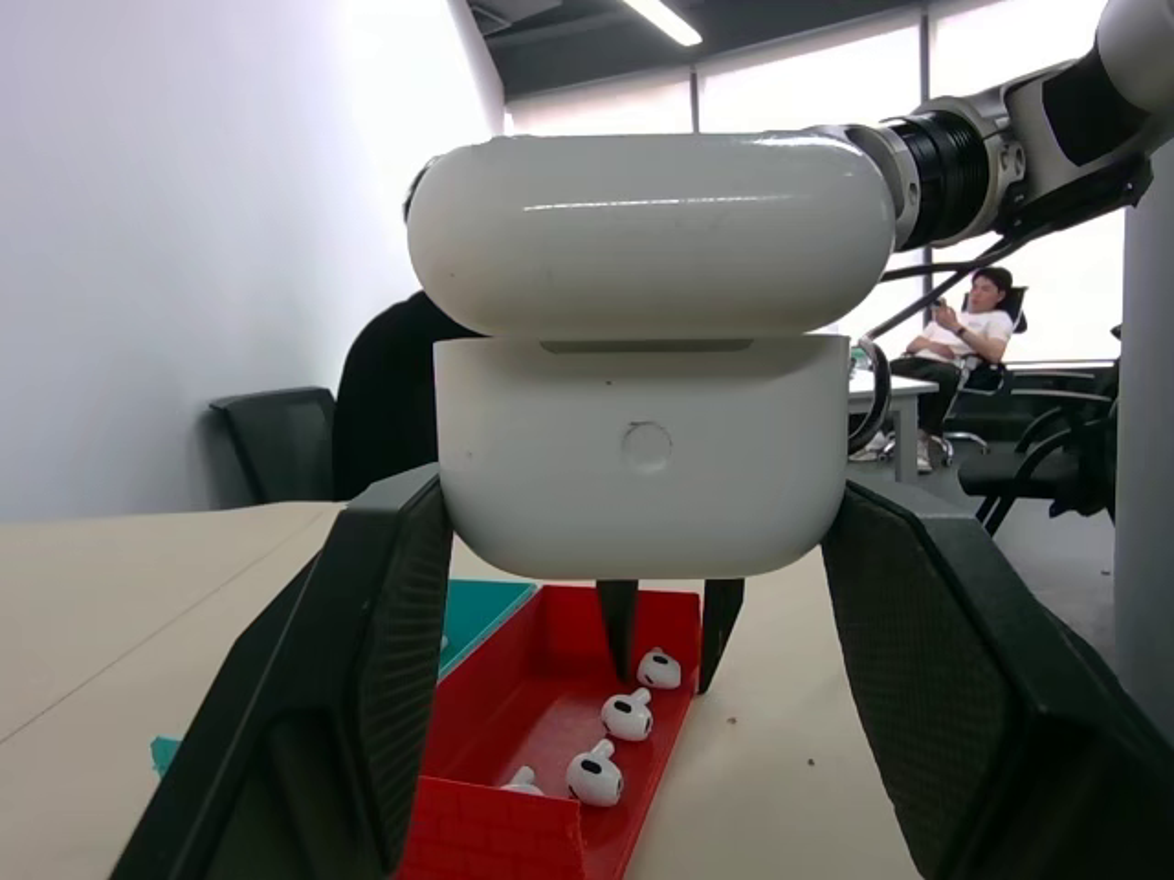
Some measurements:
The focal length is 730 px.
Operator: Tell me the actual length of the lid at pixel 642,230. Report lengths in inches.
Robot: 2.0
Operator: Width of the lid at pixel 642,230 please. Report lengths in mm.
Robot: 21
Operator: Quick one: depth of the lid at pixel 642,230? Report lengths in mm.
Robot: 70
